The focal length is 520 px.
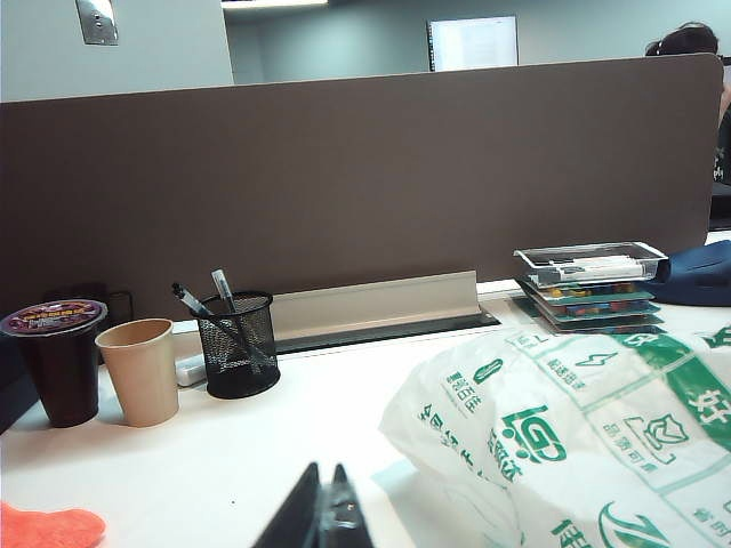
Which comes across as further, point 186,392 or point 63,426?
point 186,392

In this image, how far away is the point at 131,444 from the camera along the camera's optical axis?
49.6cm

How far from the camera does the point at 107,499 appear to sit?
420mm

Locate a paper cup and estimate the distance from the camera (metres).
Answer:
[139, 371], 0.504 metres

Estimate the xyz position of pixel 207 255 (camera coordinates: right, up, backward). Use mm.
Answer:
(-241, 29, -743)

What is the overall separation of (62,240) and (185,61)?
1.74 m

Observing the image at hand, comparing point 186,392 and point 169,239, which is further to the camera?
point 169,239

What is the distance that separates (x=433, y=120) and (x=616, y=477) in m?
0.60

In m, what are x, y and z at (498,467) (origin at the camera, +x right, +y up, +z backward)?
(0.061, -0.095, -0.256)

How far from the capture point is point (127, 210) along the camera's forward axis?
71.0 centimetres

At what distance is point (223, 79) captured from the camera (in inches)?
92.06

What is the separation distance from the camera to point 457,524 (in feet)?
1.19

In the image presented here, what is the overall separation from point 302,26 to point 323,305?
4.98 metres

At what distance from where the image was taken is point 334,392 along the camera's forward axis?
0.56 m

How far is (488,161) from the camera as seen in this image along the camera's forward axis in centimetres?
77.2

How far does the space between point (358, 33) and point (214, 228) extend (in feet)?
15.86

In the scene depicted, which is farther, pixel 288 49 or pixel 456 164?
pixel 288 49

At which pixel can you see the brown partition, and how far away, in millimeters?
(366,194), 756 millimeters

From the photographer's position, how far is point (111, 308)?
717 mm
